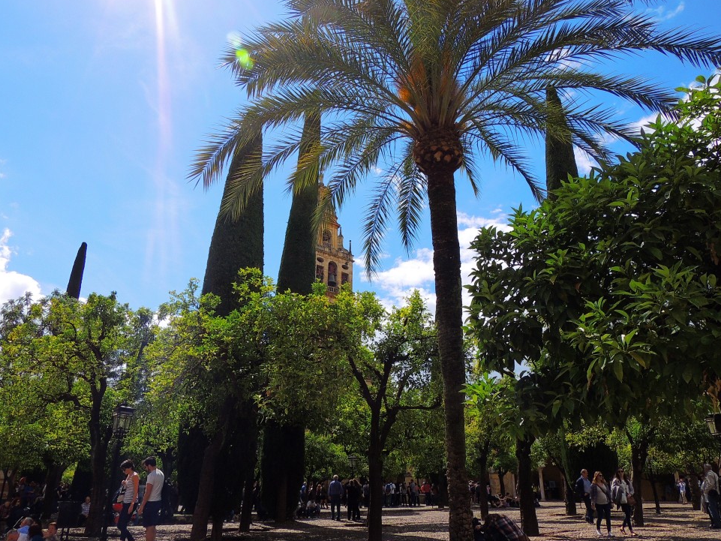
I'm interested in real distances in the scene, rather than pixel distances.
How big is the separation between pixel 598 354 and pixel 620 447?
21603mm

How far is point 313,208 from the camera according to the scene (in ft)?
81.6

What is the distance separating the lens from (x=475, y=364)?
50.0ft

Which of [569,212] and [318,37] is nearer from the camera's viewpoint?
[569,212]

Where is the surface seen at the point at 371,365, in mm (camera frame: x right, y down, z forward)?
(256, 2344, 13186)

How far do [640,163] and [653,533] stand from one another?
13.3 m

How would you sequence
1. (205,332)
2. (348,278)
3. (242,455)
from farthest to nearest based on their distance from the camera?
(348,278) > (242,455) > (205,332)

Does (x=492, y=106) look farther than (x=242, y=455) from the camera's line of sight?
No

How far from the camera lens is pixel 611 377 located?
4.19 metres

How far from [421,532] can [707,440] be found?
13.2m

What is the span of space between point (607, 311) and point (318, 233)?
9.55 meters

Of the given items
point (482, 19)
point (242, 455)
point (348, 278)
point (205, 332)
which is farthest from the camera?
point (348, 278)

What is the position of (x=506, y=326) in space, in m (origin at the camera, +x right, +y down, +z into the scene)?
(1.41, 0.54, 5.18)

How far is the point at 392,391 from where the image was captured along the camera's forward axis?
16.4 m

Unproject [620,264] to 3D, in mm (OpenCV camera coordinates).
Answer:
(2330, -53, 4840)

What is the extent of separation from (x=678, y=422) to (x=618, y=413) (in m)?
1.36

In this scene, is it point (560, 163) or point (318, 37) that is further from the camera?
point (560, 163)

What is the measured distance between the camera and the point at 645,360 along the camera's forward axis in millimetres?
3793

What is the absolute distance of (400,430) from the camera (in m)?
15.9

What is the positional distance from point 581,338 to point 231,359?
8.56 metres

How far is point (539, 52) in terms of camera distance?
9.46 meters

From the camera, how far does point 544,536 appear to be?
14.4 m

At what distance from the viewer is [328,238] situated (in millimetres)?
51147
